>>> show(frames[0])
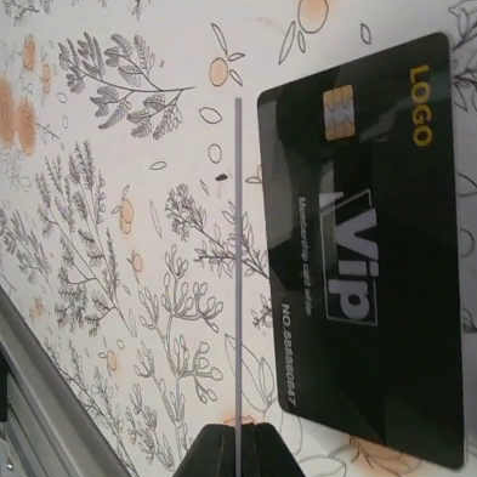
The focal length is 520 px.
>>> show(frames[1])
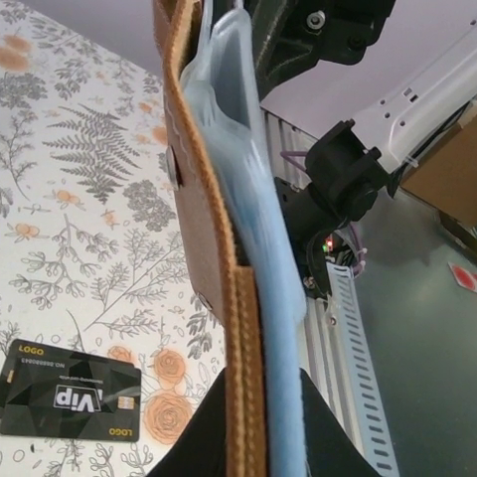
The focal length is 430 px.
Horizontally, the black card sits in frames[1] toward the left.
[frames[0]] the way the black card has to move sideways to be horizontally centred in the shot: left.
